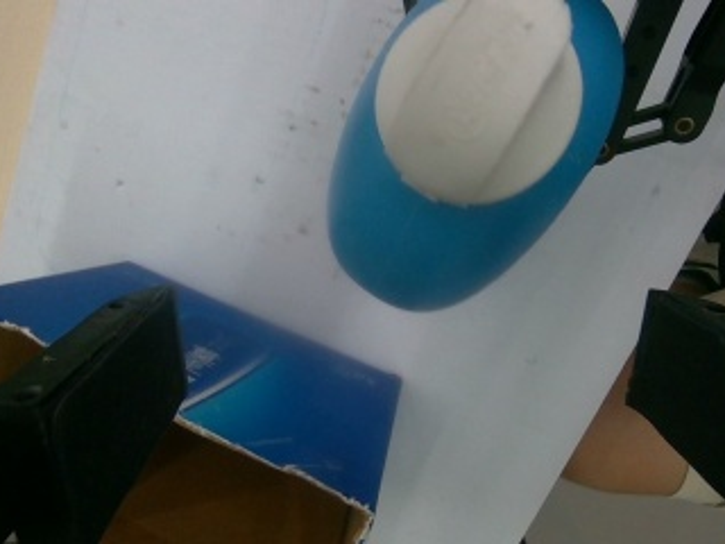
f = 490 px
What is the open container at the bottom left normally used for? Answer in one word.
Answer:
Packaging
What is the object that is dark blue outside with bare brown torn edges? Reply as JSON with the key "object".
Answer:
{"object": "cardboard box"}
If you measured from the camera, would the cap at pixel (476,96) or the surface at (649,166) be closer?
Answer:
cap at pixel (476,96)
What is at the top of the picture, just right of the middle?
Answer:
It is a blue plastic bottle with a white cap.
